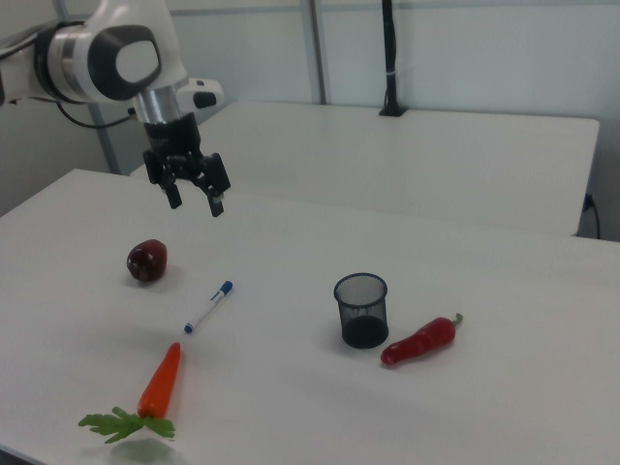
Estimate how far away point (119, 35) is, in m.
0.732
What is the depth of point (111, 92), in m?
0.739
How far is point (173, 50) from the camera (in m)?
0.819
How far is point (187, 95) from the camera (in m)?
0.841
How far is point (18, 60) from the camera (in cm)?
74.6
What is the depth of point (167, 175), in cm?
93.5
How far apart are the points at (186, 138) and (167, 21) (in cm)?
16.4
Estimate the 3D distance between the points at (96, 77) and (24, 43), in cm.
13.2
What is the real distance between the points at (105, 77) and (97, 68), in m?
0.014
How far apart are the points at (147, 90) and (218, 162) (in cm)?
14.5
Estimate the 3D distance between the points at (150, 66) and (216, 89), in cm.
11.3
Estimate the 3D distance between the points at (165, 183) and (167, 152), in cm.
9.3
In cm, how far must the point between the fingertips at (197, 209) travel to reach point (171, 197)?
4.9
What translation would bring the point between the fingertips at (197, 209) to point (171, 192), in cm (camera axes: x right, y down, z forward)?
-4.3, -2.9, 0.6
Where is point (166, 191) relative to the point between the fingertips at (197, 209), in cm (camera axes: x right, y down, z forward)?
-5.1, -3.0, 0.0
